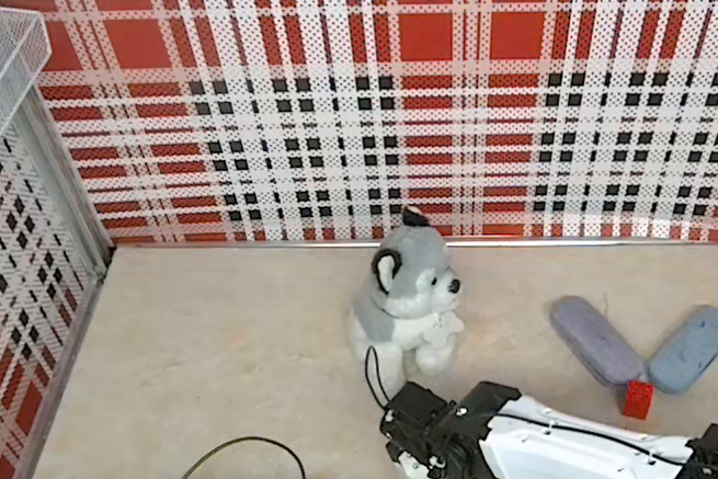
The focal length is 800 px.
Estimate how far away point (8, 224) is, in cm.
103.7
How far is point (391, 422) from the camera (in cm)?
79.3
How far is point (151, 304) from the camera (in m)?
1.190
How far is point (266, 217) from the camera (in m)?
1.256
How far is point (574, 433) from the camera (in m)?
0.636
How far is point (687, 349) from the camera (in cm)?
107.6
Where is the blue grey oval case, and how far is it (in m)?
(704, 332), 1.090 m
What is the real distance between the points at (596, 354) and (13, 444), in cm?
77.2
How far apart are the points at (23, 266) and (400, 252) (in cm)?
53.0
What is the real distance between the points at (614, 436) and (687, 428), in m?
0.479
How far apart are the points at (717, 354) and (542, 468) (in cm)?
54.0
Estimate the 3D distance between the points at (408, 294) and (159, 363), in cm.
39.1
